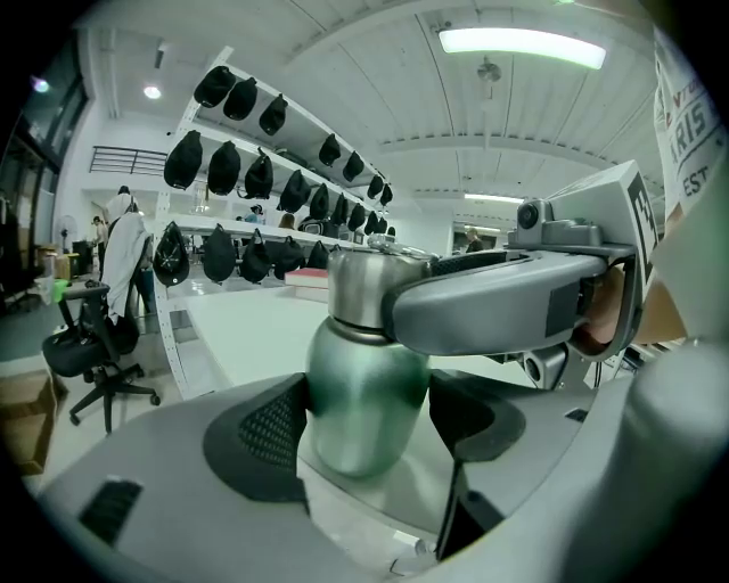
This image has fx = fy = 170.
is point (373, 141) closer than 3400 mm to the camera

yep

What's the depth of point (253, 260) in this frame? No need to be exact.

Seen from the camera, point (253, 260) lies at a depth of 763 mm.

What's the distance to the pale green metal bottle at pixel (362, 399) from the camera position? No need to be exact.

The photo places the pale green metal bottle at pixel (362, 399) at a depth of 65 mm.

